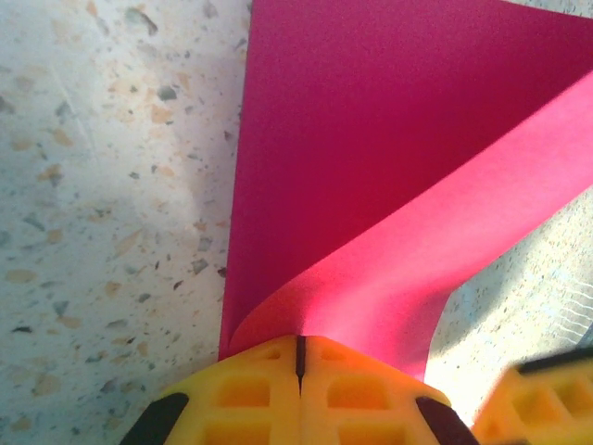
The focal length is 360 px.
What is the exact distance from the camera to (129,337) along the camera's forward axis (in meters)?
0.07

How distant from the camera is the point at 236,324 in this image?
80 millimetres

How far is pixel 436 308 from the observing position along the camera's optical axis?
0.14 meters

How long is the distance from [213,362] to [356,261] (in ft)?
0.14

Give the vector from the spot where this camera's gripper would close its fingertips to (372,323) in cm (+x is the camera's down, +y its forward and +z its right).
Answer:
(-0.2, 2.0, 2.3)

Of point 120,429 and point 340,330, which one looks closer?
point 120,429

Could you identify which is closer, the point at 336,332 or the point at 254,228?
the point at 254,228

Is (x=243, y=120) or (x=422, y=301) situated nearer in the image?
(x=243, y=120)

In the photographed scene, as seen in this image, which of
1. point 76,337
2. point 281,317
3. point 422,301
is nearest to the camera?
point 76,337

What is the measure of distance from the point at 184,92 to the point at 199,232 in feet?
0.08

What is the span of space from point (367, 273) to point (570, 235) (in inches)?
8.44

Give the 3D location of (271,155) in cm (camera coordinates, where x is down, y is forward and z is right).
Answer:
(-1.3, 7.2, -0.5)

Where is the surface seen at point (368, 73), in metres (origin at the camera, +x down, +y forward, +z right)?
(-0.029, 0.071, 0.014)

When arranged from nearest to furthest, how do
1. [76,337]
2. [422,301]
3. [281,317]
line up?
1. [76,337]
2. [281,317]
3. [422,301]

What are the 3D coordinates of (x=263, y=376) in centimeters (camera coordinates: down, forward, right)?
(3.0, 6.9, -0.6)

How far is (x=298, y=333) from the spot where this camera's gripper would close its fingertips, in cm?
0.6

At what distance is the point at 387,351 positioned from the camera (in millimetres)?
125

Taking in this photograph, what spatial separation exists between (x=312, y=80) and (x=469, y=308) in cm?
13.6

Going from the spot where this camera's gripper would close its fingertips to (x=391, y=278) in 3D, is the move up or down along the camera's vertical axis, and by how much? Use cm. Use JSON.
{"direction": "up", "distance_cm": 1.8}

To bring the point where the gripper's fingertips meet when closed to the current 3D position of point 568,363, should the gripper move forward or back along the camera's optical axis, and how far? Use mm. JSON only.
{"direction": "forward", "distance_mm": 22}

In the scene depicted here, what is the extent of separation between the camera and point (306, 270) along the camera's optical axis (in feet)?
0.28

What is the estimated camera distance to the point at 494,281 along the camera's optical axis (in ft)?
0.57

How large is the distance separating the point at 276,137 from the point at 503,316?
0.18 metres

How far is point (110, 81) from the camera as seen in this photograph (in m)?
0.05

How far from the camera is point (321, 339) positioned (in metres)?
0.09

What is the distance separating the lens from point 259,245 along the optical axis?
7.7 centimetres

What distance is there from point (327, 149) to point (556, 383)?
106 millimetres
